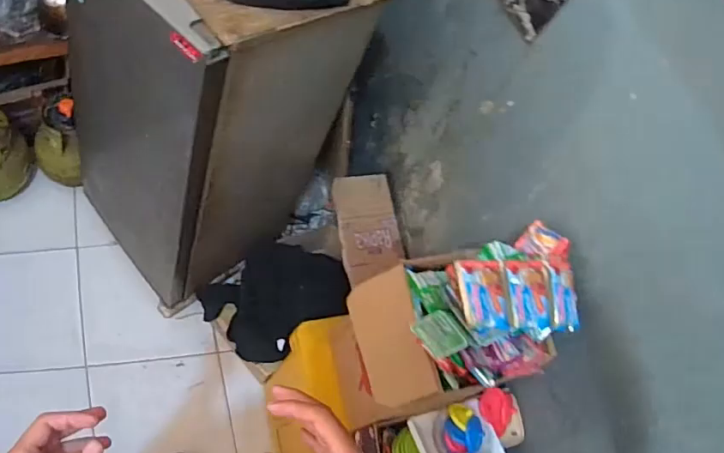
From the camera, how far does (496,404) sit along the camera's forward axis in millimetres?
1120

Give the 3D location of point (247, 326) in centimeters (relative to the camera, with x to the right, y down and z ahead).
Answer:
(-32.5, 28.8, 147.7)

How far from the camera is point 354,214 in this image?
1.518 meters

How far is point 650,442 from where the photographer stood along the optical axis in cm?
83.1

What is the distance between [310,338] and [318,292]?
500mm

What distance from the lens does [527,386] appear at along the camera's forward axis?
3.740 feet

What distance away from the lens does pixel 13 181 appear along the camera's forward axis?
1.429m

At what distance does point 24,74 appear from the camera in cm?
139.3

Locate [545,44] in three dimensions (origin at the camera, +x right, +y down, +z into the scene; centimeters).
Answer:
(40.0, -37.1, 101.6)

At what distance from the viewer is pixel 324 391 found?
1101 mm

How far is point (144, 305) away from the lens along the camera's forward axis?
1.571 meters

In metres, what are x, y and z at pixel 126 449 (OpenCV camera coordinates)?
(-0.649, 0.651, 1.312)

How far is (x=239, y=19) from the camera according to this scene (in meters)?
0.741
